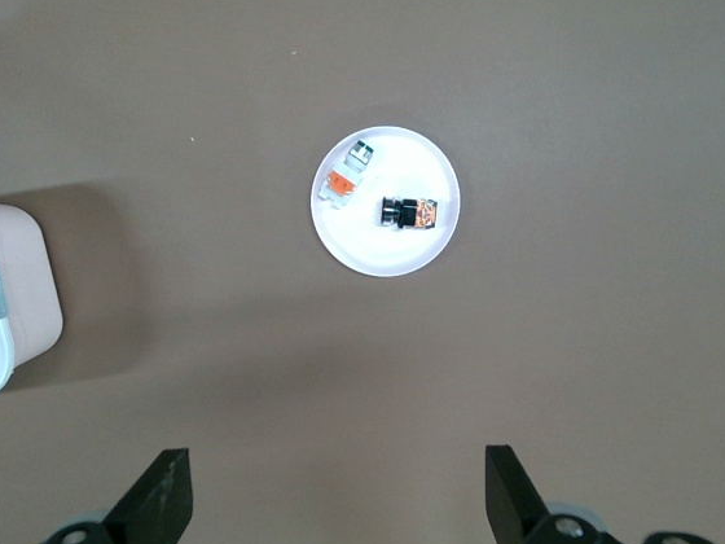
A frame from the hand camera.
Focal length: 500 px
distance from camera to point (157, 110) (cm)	64
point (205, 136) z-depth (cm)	64
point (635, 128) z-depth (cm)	61
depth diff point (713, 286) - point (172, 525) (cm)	50
